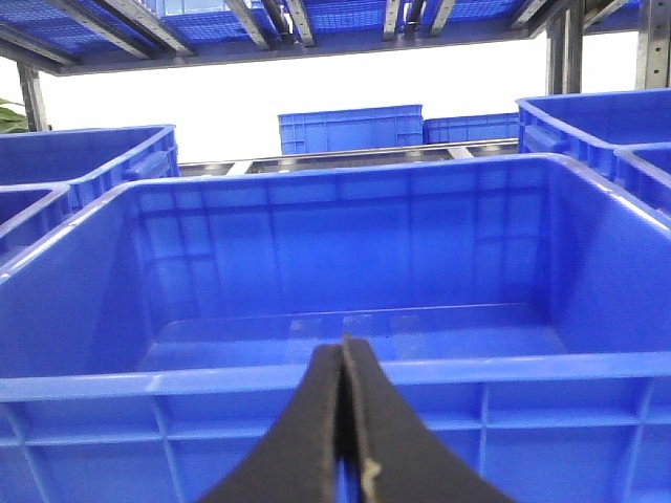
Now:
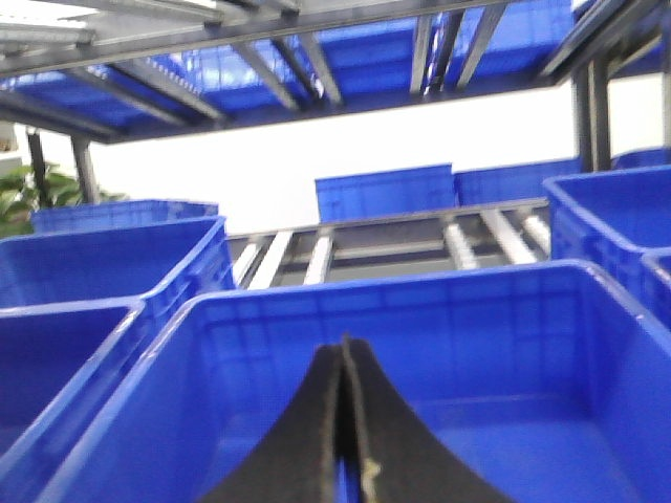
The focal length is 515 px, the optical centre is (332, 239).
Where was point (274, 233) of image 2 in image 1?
[232, 162]
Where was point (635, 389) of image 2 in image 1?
[602, 275]
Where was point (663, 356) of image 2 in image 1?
[636, 229]
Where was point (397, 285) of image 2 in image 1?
[354, 175]
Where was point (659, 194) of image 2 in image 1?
[632, 119]
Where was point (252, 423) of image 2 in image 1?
[191, 327]
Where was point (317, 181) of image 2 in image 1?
[281, 117]
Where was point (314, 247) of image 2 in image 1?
hidden
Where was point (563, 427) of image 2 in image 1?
[521, 330]
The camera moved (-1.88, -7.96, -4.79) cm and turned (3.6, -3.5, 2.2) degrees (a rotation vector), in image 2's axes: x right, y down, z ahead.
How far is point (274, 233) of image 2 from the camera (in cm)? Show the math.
Match in image 1: (232, 162)
Lens distortion: small
Without the rotation = (232, 162) rotated by (-3.6, 3.5, -2.2) degrees = (263, 199)
Disparity in y = 199 - 233 = -34 px
Pixels from centre = 199 - 239 = -40 px
Depth = (focal length * move down - pixels from centre * move ahead) / disparity = (515 * (-7.96) - (-40) * (-4.79)) / (-34) = (-4099.4 - 191.6) / (-34) = -4291 / (-34) = 126.2 cm
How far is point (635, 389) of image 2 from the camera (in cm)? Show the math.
Match in image 1: (602, 275)
Lens distortion: small
Without the rotation = (602, 275) rotated by (-3.6, 3.5, -2.2) degrees = (647, 298)
Disparity in y = 298 - 389 = -91 px
Pixels from centre = 298 - 239 = 59 px
Depth = (focal length * move down - pixels from centre * move ahead) / disparity = (515 * (-7.96) - 59 * (-4.79)) / (-91) = (-4099.4 - (-282.61)) / (-91) = -3816.79 / (-91) = 41.9 cm
